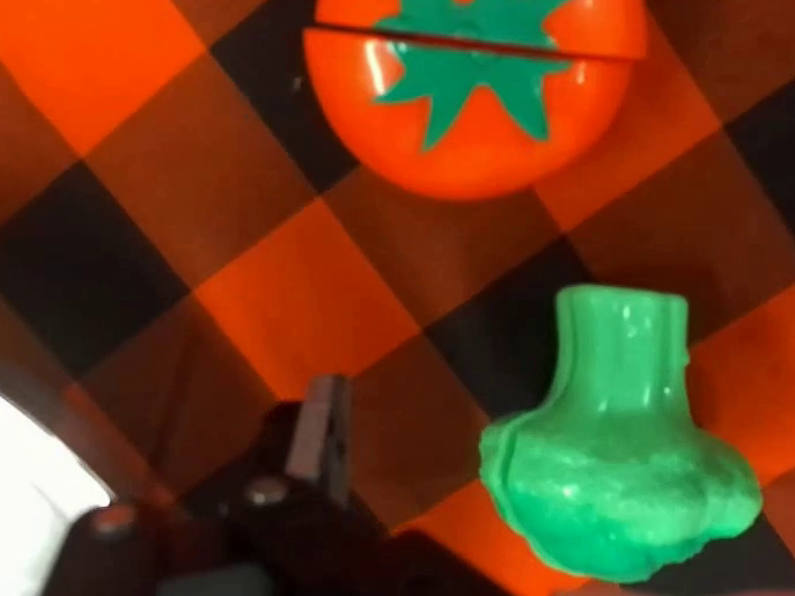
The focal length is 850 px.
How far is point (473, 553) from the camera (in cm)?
21.6
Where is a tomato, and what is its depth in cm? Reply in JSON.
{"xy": [475, 44], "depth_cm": 13.7}
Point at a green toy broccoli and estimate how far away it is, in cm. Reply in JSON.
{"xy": [625, 470], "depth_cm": 15.7}
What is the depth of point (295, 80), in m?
0.185
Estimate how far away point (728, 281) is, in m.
0.190
